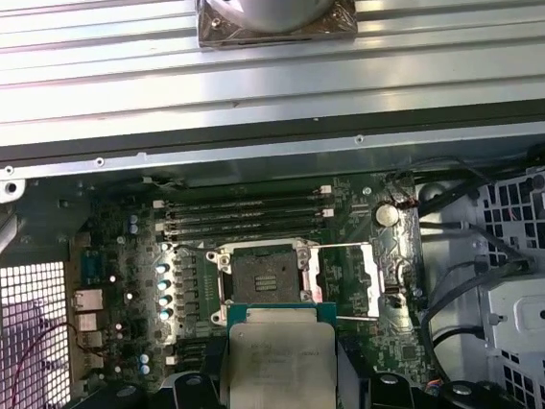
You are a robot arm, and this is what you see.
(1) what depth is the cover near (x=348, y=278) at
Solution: It's roughly 34.3 cm from the lens.
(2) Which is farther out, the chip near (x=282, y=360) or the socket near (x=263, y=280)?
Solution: That would be the socket.
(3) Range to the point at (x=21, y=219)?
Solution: Close to 22.0 cm.
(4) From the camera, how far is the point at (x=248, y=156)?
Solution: That's 20.1 cm.
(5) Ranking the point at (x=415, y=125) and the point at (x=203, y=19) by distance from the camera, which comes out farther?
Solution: That's the point at (x=203, y=19).
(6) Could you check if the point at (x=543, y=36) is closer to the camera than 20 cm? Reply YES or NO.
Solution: NO.
